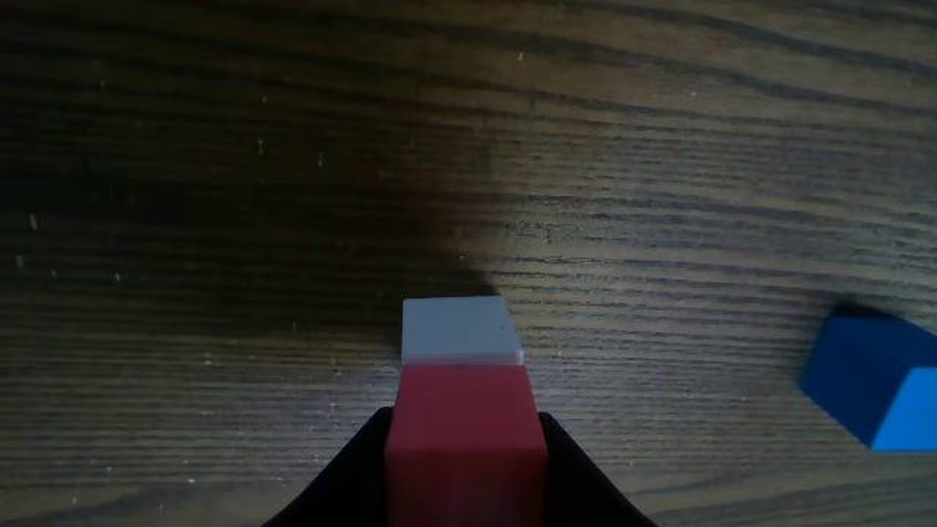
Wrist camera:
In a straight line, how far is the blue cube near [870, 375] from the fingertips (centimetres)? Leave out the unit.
11

